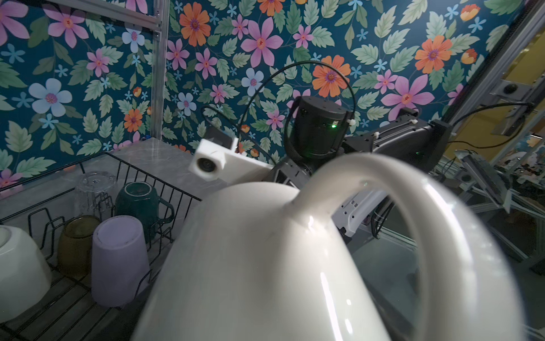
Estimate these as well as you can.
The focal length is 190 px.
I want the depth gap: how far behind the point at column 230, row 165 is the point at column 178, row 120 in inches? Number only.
25.0
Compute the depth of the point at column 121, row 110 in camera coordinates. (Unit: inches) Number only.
26.9
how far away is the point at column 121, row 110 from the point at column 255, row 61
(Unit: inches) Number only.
19.9
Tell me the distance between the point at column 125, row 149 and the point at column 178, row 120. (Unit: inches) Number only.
9.4
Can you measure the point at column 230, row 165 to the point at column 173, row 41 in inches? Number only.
29.2
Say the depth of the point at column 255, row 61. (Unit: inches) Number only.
26.5
